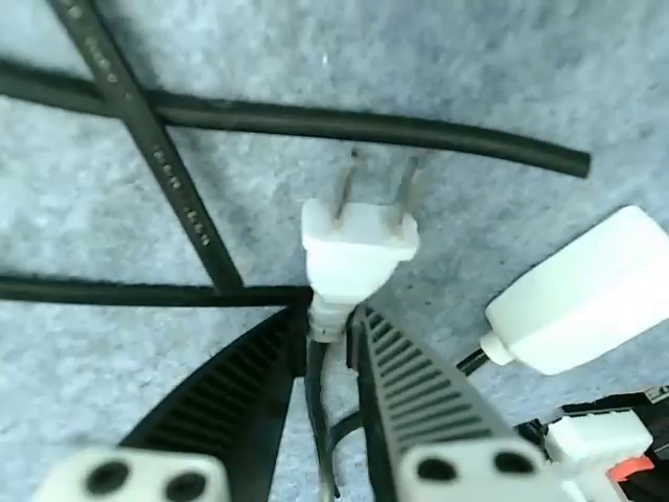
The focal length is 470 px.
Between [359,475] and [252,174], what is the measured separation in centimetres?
17.1

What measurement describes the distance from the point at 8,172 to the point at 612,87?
0.360 ft

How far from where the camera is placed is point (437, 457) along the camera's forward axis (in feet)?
0.24

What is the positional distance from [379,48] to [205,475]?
7.2cm

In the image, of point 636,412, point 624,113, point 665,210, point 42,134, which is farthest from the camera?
point 636,412

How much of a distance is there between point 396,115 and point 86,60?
5.0 centimetres

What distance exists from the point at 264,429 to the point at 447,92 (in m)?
0.07

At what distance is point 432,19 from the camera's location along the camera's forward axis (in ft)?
0.25

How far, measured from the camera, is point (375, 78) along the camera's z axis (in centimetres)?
8.0

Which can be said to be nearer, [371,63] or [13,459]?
[371,63]

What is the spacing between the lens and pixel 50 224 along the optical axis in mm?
86

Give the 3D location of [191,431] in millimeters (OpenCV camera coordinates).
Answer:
(-25, 32, 84)

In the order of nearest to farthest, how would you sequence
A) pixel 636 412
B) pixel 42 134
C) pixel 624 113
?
1. pixel 42 134
2. pixel 624 113
3. pixel 636 412

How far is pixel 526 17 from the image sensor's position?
78 millimetres

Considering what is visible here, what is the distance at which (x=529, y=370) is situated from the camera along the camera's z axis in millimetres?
176

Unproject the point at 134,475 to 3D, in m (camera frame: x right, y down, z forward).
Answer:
(-0.030, 0.033, 0.070)

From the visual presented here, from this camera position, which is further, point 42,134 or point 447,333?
point 447,333

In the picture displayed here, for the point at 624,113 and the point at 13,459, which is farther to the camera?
the point at 13,459

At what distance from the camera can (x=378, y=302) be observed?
0.408ft

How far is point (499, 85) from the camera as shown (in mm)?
86

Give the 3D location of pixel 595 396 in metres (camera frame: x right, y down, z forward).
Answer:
(0.116, 0.064, 0.211)

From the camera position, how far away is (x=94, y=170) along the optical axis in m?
0.08

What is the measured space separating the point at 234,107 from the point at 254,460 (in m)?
0.06
